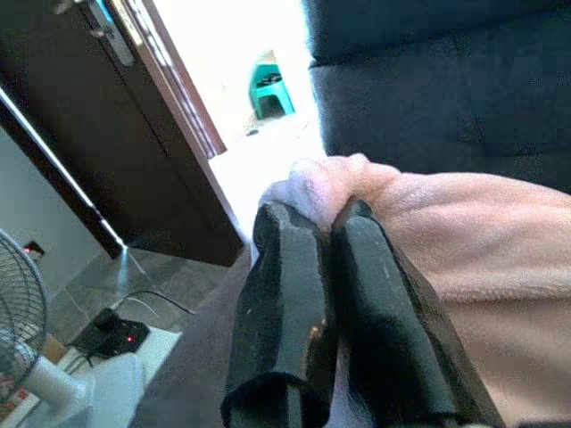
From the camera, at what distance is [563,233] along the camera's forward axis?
93 mm

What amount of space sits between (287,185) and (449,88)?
1.851ft

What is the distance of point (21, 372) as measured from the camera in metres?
0.460

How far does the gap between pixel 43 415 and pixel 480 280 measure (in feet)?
2.903

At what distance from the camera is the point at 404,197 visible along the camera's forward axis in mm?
103

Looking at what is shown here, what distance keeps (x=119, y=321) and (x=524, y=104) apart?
0.957 metres

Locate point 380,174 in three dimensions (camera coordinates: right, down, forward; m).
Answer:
(0.028, -0.009, 0.105)

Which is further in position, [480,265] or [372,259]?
[480,265]

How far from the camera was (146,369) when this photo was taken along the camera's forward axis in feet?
2.562

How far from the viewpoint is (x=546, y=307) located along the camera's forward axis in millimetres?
87

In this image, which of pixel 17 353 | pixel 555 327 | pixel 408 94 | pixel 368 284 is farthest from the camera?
pixel 408 94

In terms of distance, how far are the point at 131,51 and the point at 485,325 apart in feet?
3.793

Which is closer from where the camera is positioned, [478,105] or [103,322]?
[478,105]

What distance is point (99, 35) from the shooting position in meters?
1.036

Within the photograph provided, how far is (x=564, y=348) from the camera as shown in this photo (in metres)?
0.081

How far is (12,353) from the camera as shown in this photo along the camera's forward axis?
1.485 feet

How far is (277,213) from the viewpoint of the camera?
0.081 m

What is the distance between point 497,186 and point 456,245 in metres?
0.028

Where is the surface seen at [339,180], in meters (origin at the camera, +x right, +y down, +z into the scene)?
(0.014, -0.007, 0.092)

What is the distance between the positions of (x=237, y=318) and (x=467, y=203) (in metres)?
0.076

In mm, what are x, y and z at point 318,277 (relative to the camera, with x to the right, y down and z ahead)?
(6, 12, 62)

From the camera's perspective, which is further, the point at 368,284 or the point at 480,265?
the point at 480,265

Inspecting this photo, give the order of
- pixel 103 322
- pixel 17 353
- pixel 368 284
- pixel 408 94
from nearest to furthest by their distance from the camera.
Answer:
pixel 368 284 → pixel 17 353 → pixel 408 94 → pixel 103 322
